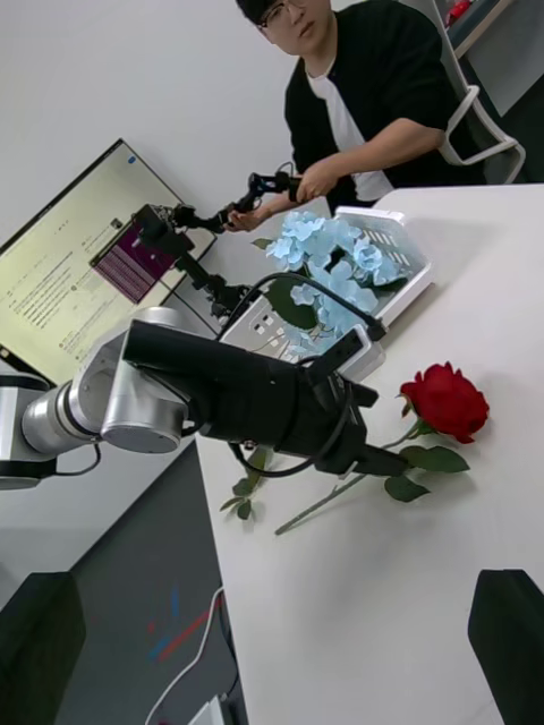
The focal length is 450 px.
Which is closer to where the photo was taken from, the bloom at x=448, y=401 or point x=64, y=92?
The bloom at x=448, y=401.
From where the camera is, is point x=363, y=143 the more distant one compared to point x=197, y=24?
No.
Could you estimate how far point x=129, y=179 is from the camera, in meters?
Approx. 2.10 meters.
Please identify which of point x=47, y=521 and point x=444, y=668 is nearest the camera.
Point x=444, y=668.
How far is point x=197, y=24 located from point x=475, y=438, in meters?
Approx. 2.34 meters.
I want to know how far point x=475, y=438 is from the camera. In meters, please.
Approx. 0.46 meters.
